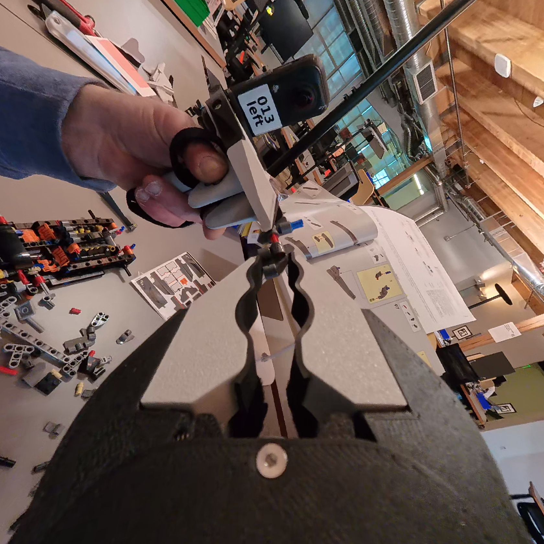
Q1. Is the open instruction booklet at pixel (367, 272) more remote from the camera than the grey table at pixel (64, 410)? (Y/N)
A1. Y.

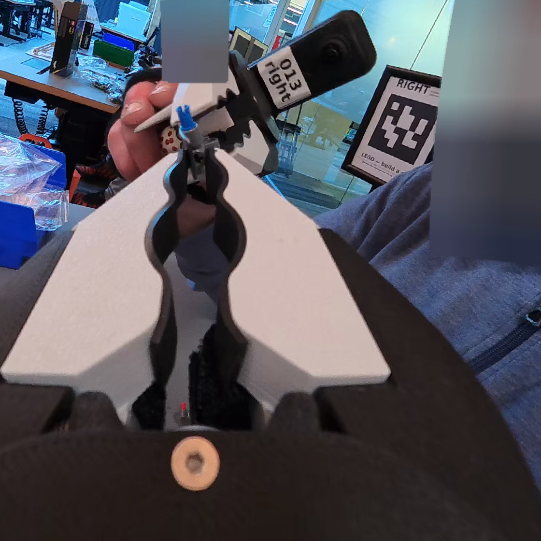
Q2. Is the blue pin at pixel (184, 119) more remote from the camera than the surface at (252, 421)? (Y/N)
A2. N.

